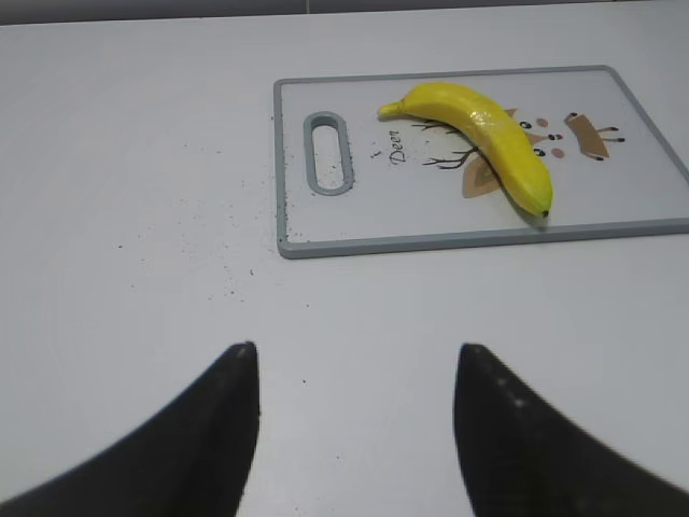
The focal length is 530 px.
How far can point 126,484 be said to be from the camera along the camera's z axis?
0.07m

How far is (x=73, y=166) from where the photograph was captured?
1.576ft

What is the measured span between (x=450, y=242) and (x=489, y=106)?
13.9 cm

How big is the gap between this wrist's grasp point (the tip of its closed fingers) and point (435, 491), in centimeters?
21.9

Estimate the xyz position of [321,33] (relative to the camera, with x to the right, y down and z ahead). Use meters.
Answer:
(-0.030, -0.243, 0.618)

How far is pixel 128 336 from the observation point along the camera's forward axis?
369mm

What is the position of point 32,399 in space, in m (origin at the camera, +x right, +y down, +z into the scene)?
(-0.201, 0.100, 0.342)

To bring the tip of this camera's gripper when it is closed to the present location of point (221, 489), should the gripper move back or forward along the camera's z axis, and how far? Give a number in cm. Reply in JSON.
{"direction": "back", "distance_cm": 2.8}

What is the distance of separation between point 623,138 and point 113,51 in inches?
21.36

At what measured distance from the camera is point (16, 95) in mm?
552

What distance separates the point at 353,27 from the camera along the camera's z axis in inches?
24.61

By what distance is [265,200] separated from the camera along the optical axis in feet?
1.48

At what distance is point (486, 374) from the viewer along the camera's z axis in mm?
101

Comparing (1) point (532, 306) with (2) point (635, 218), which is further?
(2) point (635, 218)

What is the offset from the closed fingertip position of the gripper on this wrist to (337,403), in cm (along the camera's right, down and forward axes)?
(-0.8, 7.0, 21.7)

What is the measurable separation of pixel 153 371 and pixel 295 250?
131mm

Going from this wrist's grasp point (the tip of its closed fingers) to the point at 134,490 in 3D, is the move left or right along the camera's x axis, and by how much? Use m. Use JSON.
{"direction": "left", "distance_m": 0.028}

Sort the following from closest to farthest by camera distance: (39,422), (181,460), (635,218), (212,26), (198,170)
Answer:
(181,460), (39,422), (635,218), (198,170), (212,26)

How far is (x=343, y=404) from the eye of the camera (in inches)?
13.24

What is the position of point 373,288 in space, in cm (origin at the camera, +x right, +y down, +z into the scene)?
(1.9, 3.4, 39.4)

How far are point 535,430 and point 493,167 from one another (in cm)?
39.6

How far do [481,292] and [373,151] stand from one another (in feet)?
0.56

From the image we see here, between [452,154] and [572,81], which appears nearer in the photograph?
[452,154]

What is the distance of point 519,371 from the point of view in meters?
0.35

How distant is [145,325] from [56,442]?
8.8 cm

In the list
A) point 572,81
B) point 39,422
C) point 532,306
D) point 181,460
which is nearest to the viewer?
point 181,460

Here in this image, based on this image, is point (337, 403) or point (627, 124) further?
point (627, 124)
